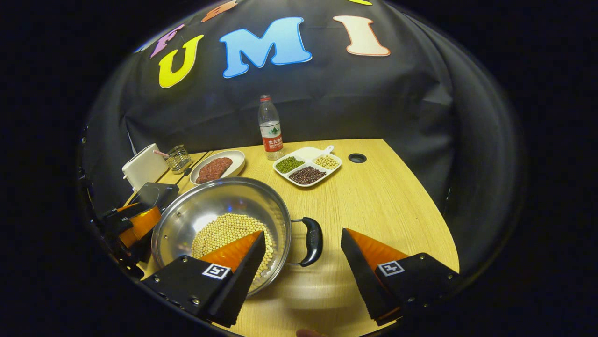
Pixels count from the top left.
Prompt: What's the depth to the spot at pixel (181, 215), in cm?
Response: Somewhere near 23.5 cm.

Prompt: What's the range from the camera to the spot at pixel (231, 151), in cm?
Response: Around 51.5 cm.

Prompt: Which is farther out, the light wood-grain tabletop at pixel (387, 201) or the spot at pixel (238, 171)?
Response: The spot at pixel (238, 171), I'd say.

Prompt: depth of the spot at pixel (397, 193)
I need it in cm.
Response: That's 28.4 cm.

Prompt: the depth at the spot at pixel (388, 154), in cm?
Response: Roughly 41.4 cm.

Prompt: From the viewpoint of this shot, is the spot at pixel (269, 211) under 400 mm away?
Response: Yes

